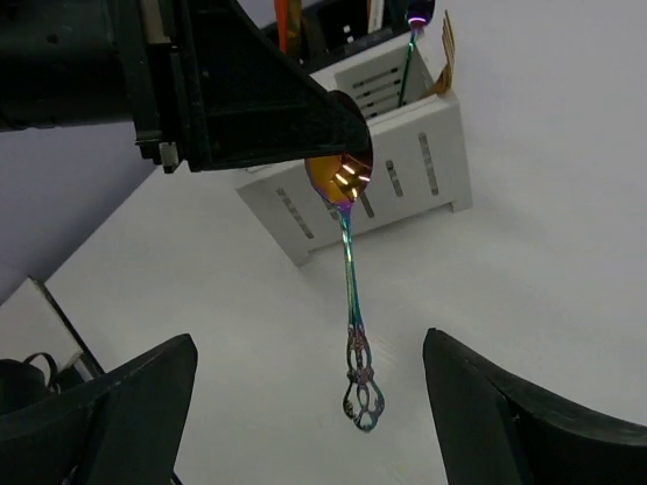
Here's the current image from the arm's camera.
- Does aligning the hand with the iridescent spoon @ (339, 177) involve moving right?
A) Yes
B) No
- A
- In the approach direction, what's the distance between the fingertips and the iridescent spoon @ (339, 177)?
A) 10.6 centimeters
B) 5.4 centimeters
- A
